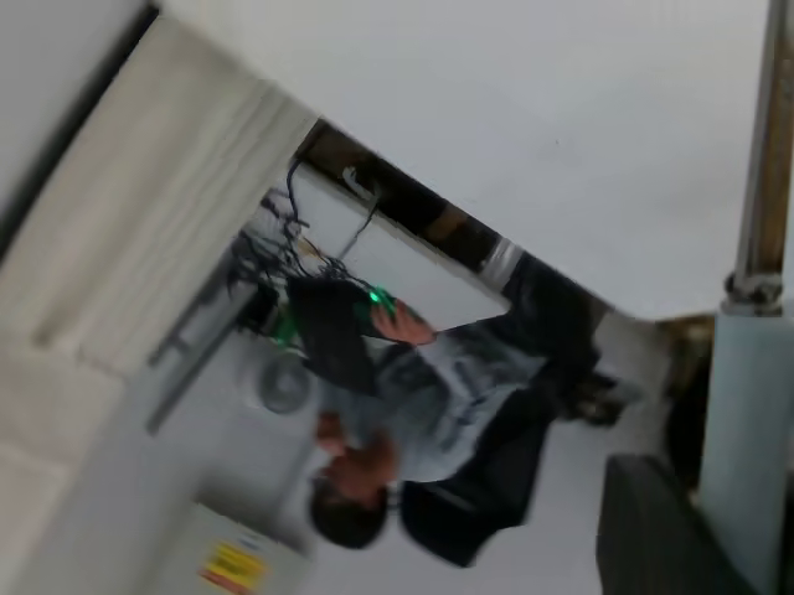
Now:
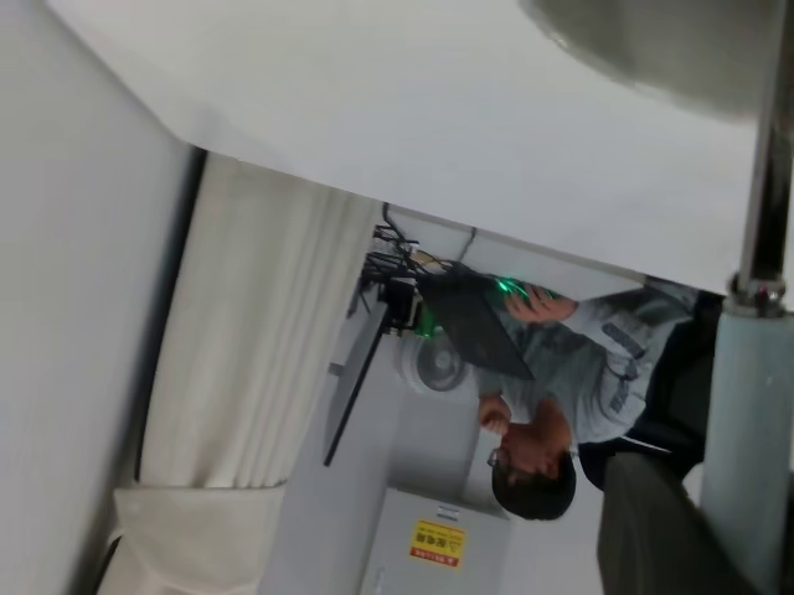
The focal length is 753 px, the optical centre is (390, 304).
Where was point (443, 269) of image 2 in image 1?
[318, 269]
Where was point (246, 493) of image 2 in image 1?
[88, 368]
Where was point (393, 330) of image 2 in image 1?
[247, 330]
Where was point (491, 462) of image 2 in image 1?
[317, 480]
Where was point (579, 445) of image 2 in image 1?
[400, 482]
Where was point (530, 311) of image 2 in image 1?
[393, 328]
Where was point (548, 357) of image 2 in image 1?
[394, 392]
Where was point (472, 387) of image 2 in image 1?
[307, 419]
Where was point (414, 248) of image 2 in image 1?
[302, 233]
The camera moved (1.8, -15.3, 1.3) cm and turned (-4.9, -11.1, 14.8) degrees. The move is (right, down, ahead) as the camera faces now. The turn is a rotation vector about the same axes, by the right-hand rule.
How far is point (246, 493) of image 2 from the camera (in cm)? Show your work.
In image 1: (88, 368)
Lens distortion: small
Without the rotation = (88, 368) rotated by (4.9, 11.1, -14.8) degrees = (263, 355)
Shift in y = 355 - 493 = -138 px
Pixels from centre = 355 - 304 = 51 px
Depth = (focal length * move down - pixels from centre * move ahead) / shift = (753 * (-15.3) - 51 * 1.3) / (-138) = (-11520.9 - 66.3) / (-138) = -11587.2 / (-138) = 84.0 cm
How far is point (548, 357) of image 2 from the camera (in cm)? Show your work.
In image 1: (394, 392)
Lens distortion: small
Without the rotation = (394, 392) rotated by (4.9, 11.1, -14.8) degrees = (554, 306)
Shift in y = 306 - 357 = -51 px
Pixels from centre = 306 - 304 = 2 px
Depth = (focal length * move down - pixels from centre * move ahead) / shift = (753 * (-15.3) - 2 * 1.3) / (-51) = (-11520.9 - 2.6) / (-51) = -11523.5 / (-51) = 226.0 cm
